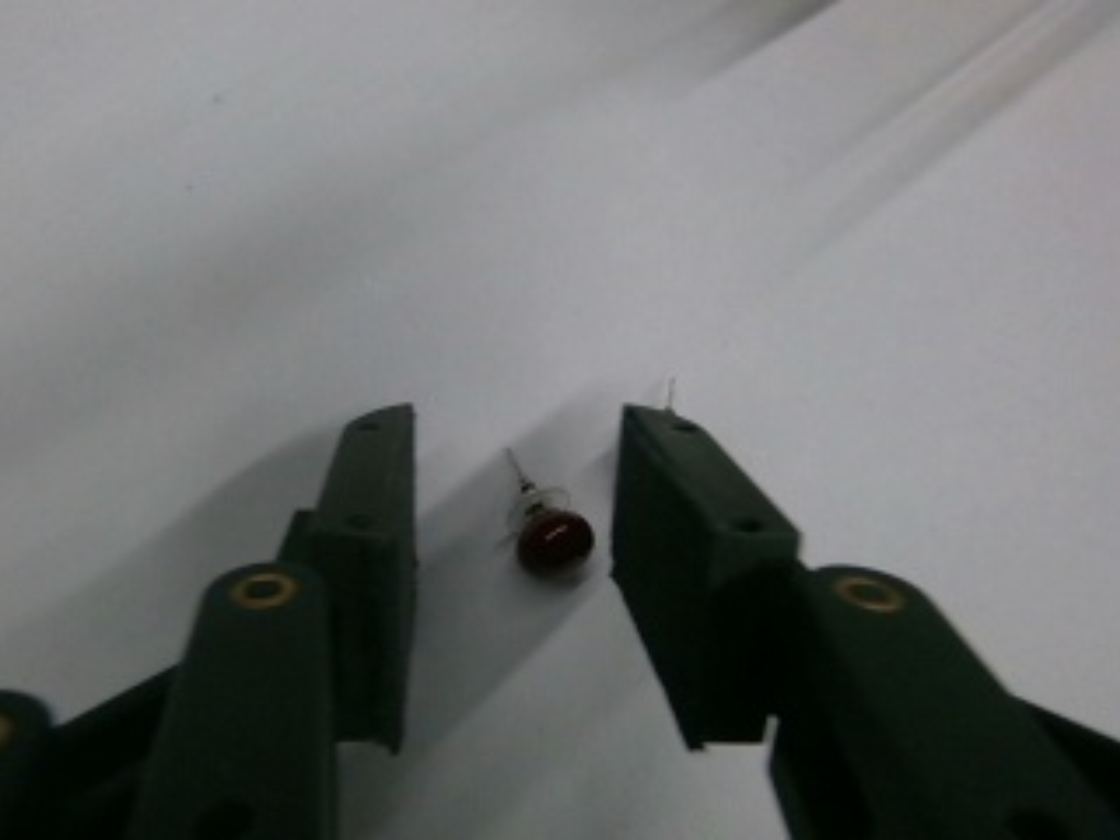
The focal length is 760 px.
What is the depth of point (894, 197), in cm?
15.4
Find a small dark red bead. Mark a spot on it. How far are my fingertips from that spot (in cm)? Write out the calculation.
Where the fingertips would meet: pixel (516, 470), depth ≈ 11.4 cm
Small dark red bead: pixel (558, 537), depth ≈ 11.8 cm
Forward = object depth − fingertip depth = 11.8 − 11.4 = 0.4 cm
Right of the fingertips ≈ 0.7 cm
Down from the fingertips ≈ 1.1 cm
Straight-line distance = √(forward² + right² + down²) = √(0.4² + 0.7² + 1.1²) = 1.4 cm
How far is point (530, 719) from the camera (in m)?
0.115
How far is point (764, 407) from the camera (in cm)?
13.5
